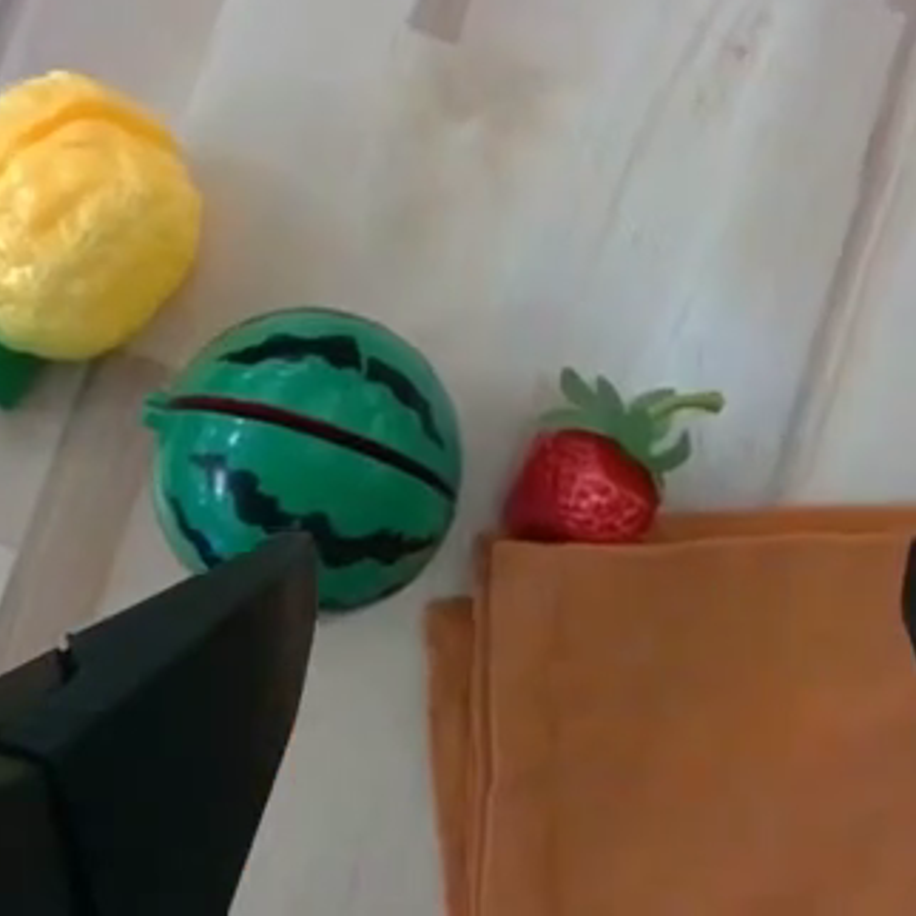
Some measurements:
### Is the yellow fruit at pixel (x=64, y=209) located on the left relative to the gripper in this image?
Yes.

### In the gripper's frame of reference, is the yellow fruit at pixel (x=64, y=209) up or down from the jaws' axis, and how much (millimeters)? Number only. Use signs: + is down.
-32

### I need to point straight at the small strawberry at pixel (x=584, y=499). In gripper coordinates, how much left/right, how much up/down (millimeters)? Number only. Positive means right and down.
1, 29

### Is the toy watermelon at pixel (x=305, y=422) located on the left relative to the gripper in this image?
Yes.

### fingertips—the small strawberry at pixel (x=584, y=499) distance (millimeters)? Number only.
85

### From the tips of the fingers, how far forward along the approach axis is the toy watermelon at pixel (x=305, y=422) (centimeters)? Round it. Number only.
6

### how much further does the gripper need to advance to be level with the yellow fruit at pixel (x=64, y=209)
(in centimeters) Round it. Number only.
8

